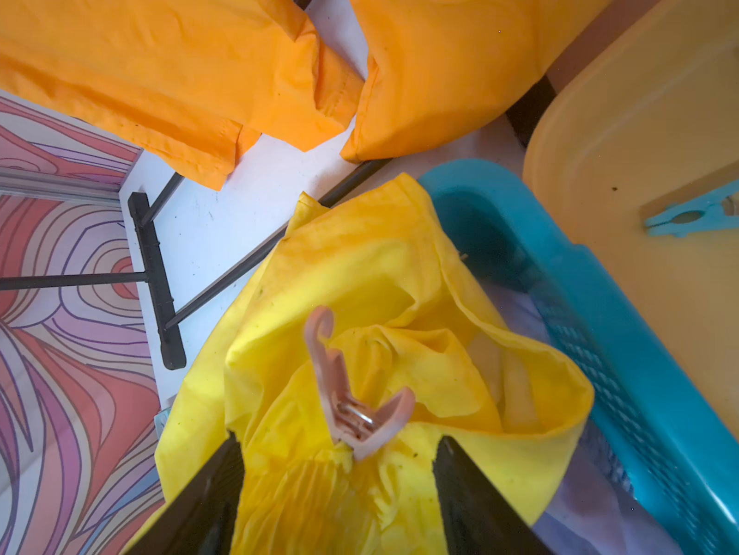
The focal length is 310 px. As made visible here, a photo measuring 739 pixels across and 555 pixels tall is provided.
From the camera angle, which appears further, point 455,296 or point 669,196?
point 669,196

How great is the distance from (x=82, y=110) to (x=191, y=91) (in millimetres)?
102

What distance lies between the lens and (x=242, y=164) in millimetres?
397

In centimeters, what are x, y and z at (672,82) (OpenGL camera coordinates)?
(16.3, 9.9, -18.5)

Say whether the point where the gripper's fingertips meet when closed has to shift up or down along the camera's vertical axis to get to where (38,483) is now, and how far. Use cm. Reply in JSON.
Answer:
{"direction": "down", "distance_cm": 26.1}

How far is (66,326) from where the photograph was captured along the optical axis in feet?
1.765

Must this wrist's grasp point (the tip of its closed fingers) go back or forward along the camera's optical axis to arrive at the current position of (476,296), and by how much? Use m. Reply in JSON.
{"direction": "forward", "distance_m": 0.053}

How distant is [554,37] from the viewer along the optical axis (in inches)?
5.77

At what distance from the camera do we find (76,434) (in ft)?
1.654

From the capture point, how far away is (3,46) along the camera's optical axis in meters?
0.212

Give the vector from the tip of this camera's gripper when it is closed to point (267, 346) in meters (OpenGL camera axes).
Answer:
(-0.049, 0.015, -0.073)

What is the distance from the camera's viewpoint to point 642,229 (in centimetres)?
19.6

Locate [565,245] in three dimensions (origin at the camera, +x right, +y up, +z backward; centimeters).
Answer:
(7.5, 1.2, -12.8)

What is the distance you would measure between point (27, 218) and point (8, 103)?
21.1cm

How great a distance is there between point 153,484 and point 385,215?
728 mm

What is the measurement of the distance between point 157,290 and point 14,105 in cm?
33.7

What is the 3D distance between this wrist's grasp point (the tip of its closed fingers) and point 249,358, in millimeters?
95

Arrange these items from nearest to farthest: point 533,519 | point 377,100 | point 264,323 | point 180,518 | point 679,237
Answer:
1. point 180,518
2. point 533,519
3. point 264,323
4. point 679,237
5. point 377,100

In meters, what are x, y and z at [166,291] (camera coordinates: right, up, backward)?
(-0.359, -0.024, -0.516)

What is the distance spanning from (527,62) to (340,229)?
114mm

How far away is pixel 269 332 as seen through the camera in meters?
0.164

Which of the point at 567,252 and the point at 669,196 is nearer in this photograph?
the point at 567,252

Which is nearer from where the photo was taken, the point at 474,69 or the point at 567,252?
the point at 567,252

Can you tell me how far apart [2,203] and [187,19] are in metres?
0.614

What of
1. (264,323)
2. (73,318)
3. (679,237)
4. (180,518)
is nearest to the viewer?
(180,518)

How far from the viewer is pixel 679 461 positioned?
0.381 ft

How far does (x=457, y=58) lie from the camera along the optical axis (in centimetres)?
17.1
